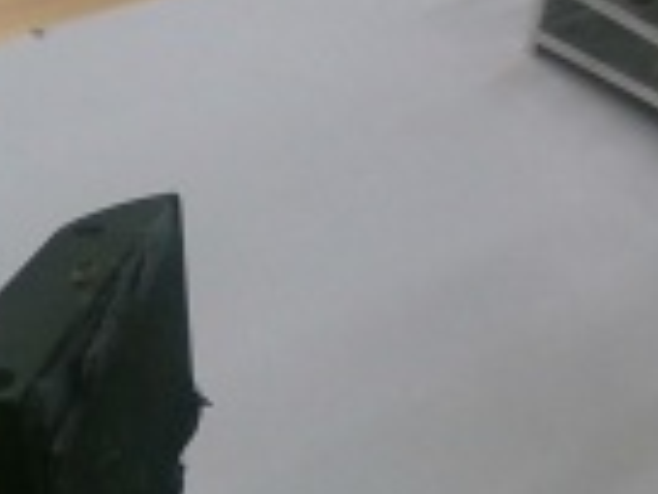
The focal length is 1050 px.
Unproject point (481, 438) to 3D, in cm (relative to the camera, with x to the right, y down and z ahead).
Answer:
(4.5, 5.6, 30.8)

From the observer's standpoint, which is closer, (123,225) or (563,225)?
(123,225)

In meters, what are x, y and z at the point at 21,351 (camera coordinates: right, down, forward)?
(-0.021, 0.007, 0.075)

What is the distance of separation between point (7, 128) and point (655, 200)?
24.9 centimetres

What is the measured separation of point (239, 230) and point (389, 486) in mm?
119

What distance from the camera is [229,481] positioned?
11.55 inches

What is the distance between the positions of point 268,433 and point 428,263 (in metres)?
0.09

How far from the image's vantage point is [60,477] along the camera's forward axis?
0.07 metres

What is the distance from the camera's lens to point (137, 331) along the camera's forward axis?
0.09 metres

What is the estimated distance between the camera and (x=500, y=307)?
13.78 inches

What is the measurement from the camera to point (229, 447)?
0.990 feet

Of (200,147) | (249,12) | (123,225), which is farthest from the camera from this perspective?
(249,12)

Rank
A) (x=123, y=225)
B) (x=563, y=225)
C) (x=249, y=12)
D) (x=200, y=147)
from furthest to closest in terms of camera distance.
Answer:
(x=249, y=12) > (x=200, y=147) > (x=563, y=225) > (x=123, y=225)

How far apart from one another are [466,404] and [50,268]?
0.24m

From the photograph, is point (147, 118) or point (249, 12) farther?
point (249, 12)

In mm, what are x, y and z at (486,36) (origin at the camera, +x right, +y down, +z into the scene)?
(73, -97, 481)

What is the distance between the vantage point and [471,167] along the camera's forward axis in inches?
16.05

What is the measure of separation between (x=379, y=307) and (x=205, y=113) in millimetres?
125

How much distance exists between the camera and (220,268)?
358mm

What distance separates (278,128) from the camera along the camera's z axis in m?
0.42

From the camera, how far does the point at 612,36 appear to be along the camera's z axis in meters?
0.45

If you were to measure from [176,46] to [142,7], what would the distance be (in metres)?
0.04
